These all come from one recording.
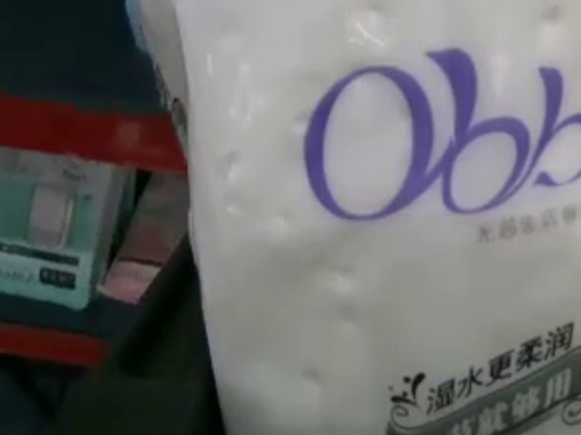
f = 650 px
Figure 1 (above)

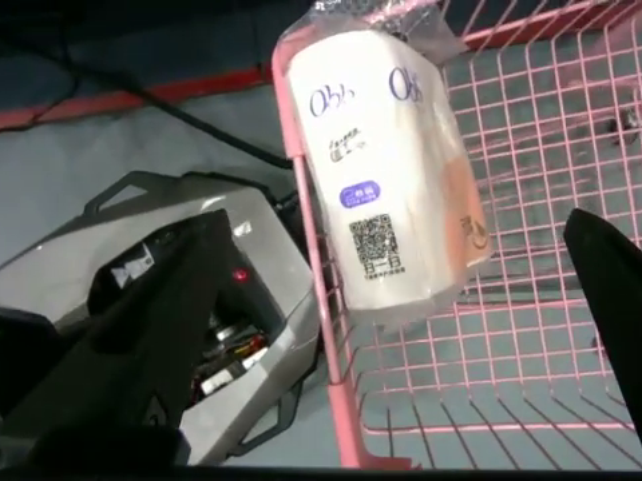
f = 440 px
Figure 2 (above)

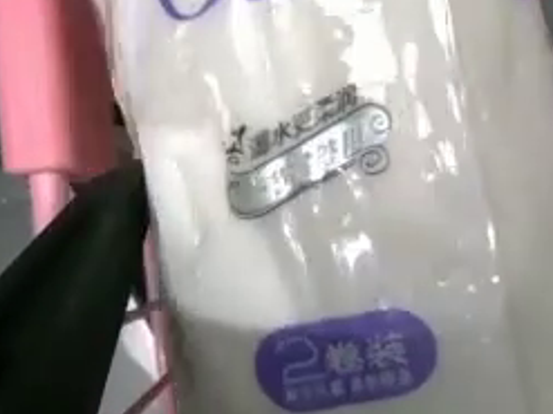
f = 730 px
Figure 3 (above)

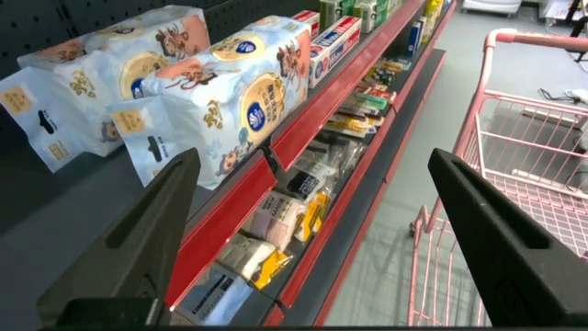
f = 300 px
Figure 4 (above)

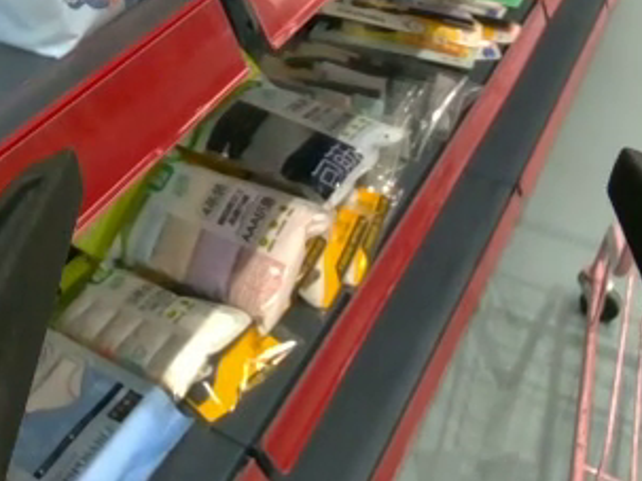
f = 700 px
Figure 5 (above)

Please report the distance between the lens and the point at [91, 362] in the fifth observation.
~59.1 cm
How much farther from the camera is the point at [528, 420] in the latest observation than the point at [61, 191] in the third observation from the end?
100.8 cm
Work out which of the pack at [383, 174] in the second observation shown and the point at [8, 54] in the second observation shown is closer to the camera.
The pack at [383, 174] in the second observation shown
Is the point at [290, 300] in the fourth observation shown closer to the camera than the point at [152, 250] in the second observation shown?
Yep
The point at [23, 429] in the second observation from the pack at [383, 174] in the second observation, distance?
~20.0 cm
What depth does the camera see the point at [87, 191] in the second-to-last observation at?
~31.0 cm
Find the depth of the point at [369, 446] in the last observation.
~97.7 cm
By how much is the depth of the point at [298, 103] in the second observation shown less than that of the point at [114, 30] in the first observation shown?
26.1 cm
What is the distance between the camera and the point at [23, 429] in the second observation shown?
~6.7 cm
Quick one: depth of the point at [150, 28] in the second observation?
~95.7 cm
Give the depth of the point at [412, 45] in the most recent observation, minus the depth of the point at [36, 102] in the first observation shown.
46.4 cm
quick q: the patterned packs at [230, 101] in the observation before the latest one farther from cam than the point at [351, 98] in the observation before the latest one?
Nope
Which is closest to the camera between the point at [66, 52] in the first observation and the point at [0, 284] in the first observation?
The point at [66, 52] in the first observation
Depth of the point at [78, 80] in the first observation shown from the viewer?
~49.0 cm
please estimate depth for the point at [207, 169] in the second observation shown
~101.2 cm
